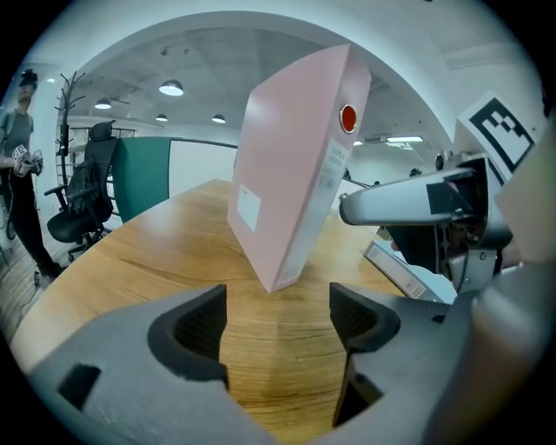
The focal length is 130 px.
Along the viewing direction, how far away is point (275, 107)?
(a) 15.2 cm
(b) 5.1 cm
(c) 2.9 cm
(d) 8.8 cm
a

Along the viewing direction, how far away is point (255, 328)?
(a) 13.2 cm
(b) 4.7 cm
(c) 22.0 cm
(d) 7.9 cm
a

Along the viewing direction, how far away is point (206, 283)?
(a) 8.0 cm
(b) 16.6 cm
b

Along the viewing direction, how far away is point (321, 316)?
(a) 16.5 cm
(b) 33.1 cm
a

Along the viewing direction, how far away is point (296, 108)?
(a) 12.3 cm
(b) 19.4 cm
a

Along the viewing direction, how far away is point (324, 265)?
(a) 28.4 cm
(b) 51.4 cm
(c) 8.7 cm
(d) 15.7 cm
a

